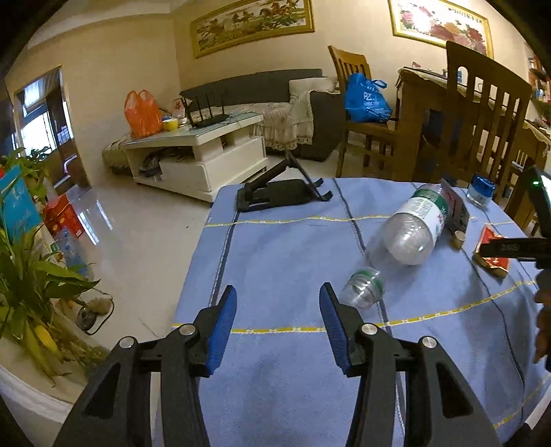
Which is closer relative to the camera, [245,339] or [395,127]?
[245,339]

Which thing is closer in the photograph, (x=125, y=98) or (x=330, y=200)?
(x=330, y=200)

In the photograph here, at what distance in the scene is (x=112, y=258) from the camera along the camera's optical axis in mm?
955

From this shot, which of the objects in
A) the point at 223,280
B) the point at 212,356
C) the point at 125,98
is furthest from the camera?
the point at 125,98

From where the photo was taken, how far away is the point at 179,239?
40.09 inches

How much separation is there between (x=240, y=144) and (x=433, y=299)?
134.3cm

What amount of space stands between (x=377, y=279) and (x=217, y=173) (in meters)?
1.16

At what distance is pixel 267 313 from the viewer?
0.20 m

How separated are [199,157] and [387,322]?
46.68 inches

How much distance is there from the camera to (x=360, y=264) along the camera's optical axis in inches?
9.03

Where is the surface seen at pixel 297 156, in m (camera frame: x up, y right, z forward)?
(0.670, 0.166, 1.644)

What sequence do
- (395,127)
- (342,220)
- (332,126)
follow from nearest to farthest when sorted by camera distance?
(342,220) → (395,127) → (332,126)

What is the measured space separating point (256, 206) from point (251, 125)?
4.187 feet

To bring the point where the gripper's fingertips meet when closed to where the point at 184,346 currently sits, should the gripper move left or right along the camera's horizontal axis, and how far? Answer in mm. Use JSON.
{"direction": "left", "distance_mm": 34}

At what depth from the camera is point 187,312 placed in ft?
0.66

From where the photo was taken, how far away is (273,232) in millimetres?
286

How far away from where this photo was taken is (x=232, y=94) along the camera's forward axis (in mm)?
2133

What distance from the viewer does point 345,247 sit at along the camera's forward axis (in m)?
0.25

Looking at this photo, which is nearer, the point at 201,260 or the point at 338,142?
the point at 201,260

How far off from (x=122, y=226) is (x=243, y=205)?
52.86 inches

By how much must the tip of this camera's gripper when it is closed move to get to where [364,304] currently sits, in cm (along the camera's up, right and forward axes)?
(-2.0, 7.2, 2.7)

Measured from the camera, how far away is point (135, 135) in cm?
127.8

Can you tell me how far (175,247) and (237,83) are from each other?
2198mm

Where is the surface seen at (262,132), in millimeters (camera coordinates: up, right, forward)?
(881, -122, 1620)

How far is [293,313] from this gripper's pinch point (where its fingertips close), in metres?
0.07

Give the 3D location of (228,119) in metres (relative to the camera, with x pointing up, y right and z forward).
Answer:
(0.743, -0.305, 1.155)

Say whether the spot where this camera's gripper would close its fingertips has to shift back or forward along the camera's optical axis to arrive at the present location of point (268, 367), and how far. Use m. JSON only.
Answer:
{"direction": "forward", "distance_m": 0.024}
